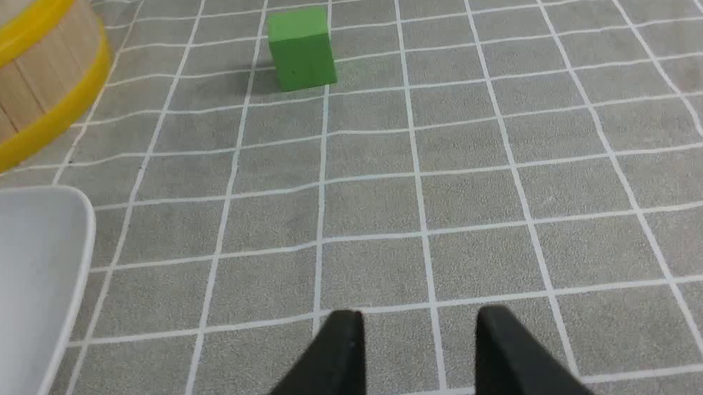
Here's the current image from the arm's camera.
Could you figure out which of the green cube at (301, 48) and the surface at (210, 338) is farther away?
The green cube at (301, 48) is more distant.
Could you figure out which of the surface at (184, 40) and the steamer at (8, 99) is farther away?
The surface at (184, 40) is more distant.
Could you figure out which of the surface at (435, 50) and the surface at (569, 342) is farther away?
The surface at (435, 50) is more distant.
